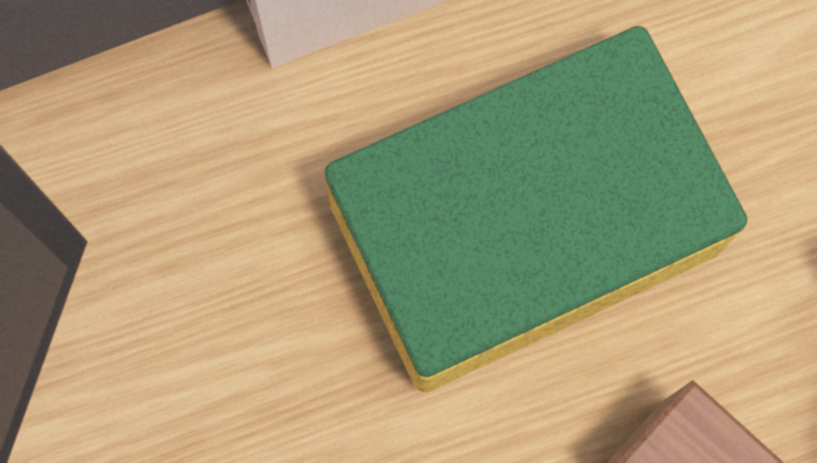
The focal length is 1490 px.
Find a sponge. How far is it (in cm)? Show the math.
Pixel: (532, 206)
Edge pixels: (483, 93), (588, 317)
Apparent span = sqrt((588 - 483)**2 + (317 - 93)**2) = 247 px
True span ~ 7.3 cm
Distance = focal length * true span / apparent span = 1490 * 7.3 / 247 = 44.0 cm
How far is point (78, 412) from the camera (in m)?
0.447
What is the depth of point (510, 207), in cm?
42.0
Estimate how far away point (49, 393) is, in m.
0.448
